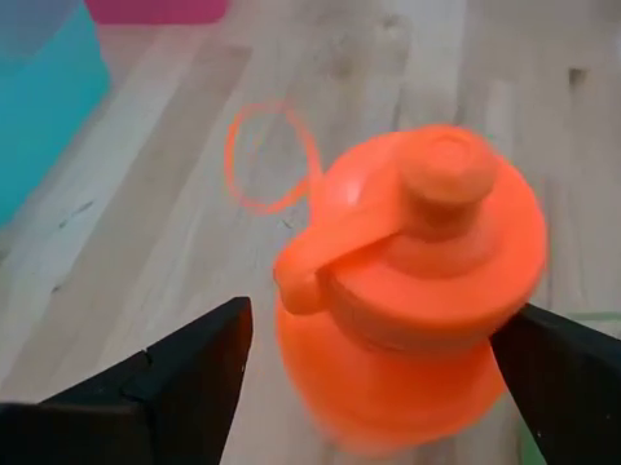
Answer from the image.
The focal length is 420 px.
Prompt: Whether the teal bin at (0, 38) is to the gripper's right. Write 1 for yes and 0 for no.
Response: 0

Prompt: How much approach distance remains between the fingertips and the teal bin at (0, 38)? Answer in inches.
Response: 12 inches

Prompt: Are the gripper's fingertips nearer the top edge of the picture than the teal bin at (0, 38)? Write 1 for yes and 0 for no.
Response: 0

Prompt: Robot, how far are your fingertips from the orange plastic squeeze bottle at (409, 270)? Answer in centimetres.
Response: 3 centimetres

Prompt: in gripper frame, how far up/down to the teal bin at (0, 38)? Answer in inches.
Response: 4 inches up

